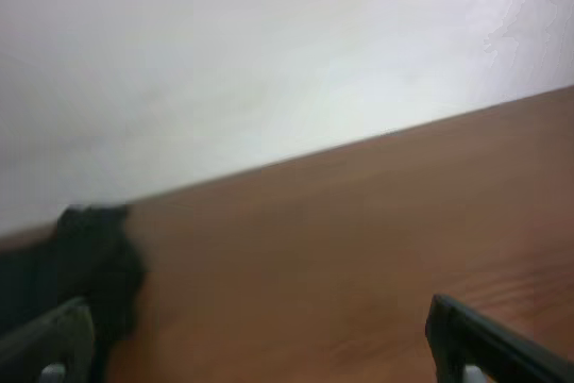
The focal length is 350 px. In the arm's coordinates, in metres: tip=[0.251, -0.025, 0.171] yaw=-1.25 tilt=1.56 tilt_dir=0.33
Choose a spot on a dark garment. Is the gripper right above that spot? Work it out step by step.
Dark garment: pixel (83, 271)
Where the gripper would land: below the image
Error right in the image ≈ -0.232 m
Error up in the image ≈ 0.233 m
Image right, in the arm's axes = (cos(yaw), sin(yaw)) = (cos(-1.25), sin(-1.25)) = (0.315, -0.949)
Image up, in the arm's axes = (-sin(yaw), cos(yaw)) = (0.949, 0.315)
Move = error right * image right + error up * image up = -0.232 * (0.315, -0.949) + 0.233 * (0.949, 0.315) = (0.148, 0.294) m
Goal = tip + move = (0.251, -0.025) + (0.148, 0.294) = (0.399, 0.269) m
Distance to move = sqrt(0.148^2 + 0.294^2) = 0.329 m
Lined up (within 0.02 m)? 0.329 >= 0.02, so no
